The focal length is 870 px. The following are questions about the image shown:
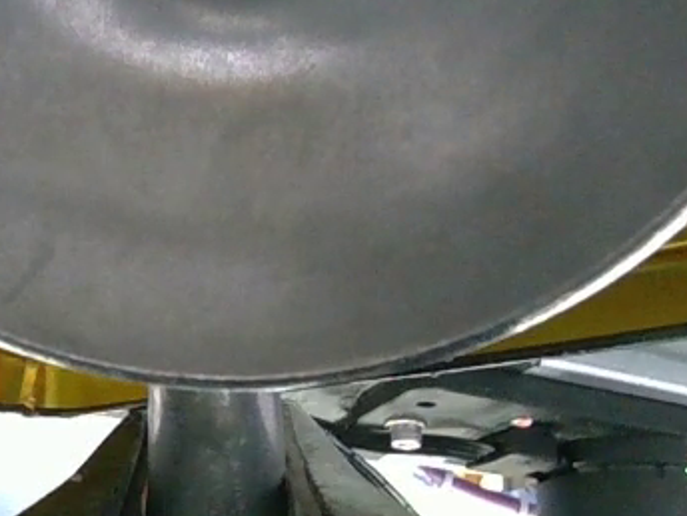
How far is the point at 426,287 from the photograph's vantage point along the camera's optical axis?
85 millimetres

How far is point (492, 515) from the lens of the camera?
42.5 cm

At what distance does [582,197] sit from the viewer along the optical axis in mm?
79

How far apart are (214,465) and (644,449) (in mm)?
214

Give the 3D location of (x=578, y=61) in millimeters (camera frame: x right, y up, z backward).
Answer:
(20, 17, -82)

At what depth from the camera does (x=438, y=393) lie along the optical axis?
26.6cm

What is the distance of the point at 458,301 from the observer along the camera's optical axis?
83 millimetres

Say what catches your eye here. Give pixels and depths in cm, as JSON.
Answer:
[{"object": "metal scoop", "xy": [204, 83], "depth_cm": 9.5}]

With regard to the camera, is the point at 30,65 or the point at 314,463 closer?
the point at 30,65

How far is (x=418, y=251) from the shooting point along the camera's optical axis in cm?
8.7

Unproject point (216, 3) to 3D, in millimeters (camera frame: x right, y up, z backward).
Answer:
(-14, 28, -95)

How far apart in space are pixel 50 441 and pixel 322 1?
310 mm

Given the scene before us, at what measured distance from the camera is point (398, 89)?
3.64 inches

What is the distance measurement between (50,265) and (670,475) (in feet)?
0.816

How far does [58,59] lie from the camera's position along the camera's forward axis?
89 millimetres

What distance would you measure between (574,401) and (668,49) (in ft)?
0.700

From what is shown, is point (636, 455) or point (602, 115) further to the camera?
point (636, 455)

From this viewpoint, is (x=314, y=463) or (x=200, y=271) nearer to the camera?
(x=200, y=271)
